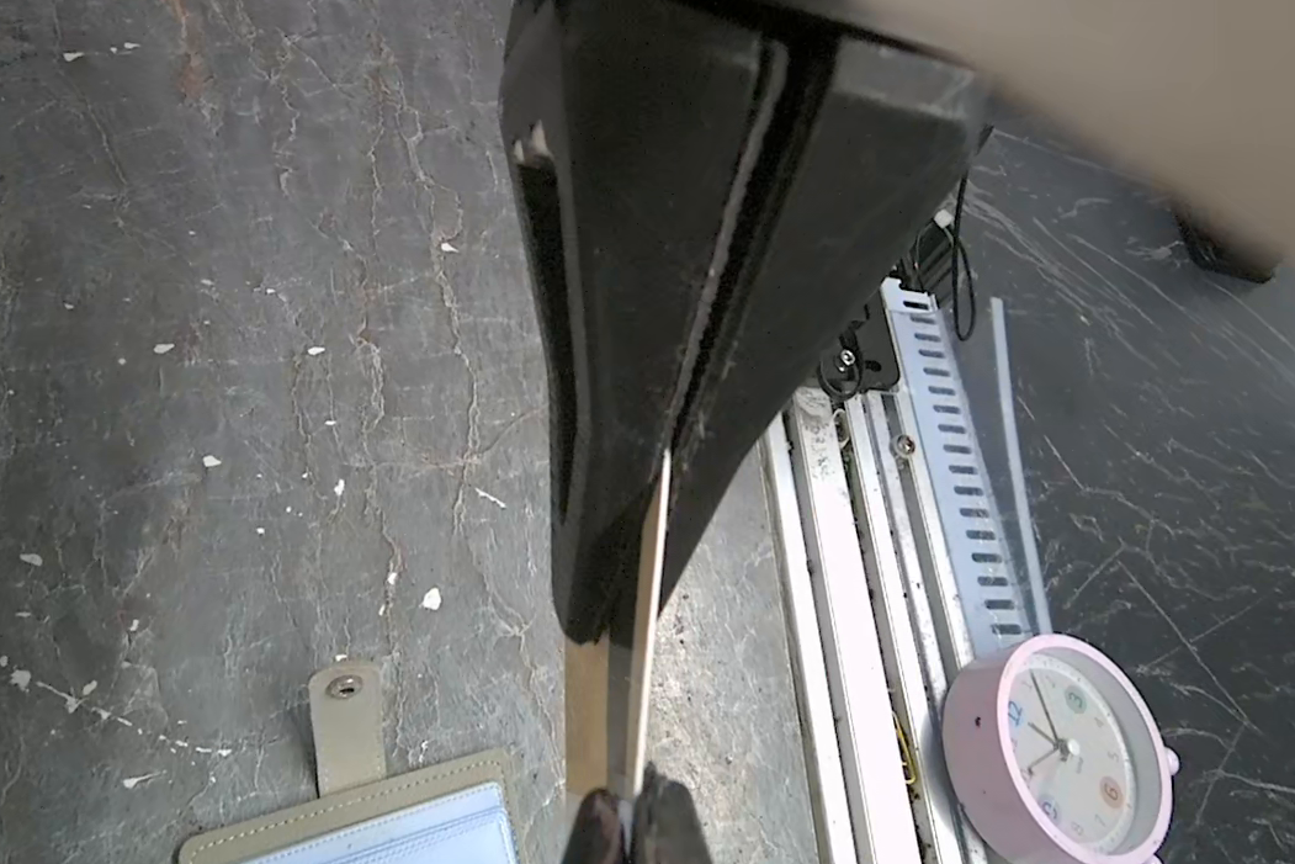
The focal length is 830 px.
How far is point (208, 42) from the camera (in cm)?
40.9
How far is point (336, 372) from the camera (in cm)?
34.9
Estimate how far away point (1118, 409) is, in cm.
49.4
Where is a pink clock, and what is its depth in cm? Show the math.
Position in the image: (1062, 767)
Edges: (944, 742), (1177, 768)
Size in the image = √((1177 − 944)² + (768 − 742)²) = 234 px
Actual size ≈ 9.7 cm
Depth = focal length × actual size / size in the image = 830 × 9.7 / 234 = 34.4 cm
